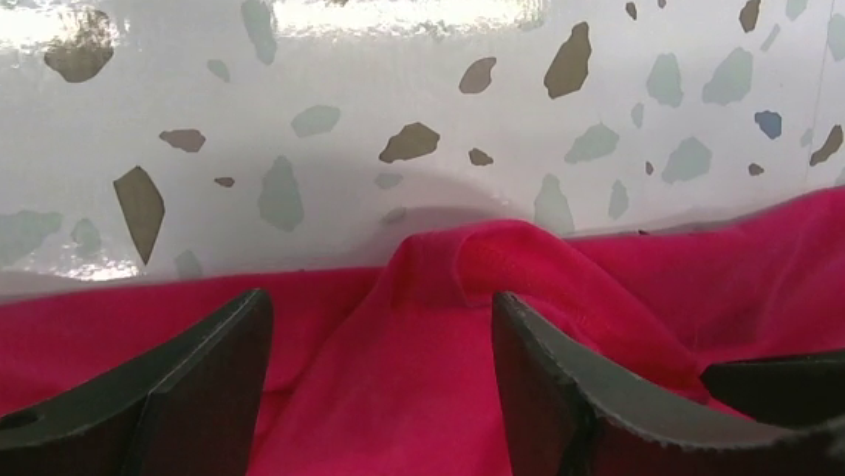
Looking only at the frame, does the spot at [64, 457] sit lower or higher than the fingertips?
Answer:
Lower.
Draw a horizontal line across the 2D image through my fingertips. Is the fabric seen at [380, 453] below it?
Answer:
Yes.
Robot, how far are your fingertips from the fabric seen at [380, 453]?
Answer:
6.7 cm.
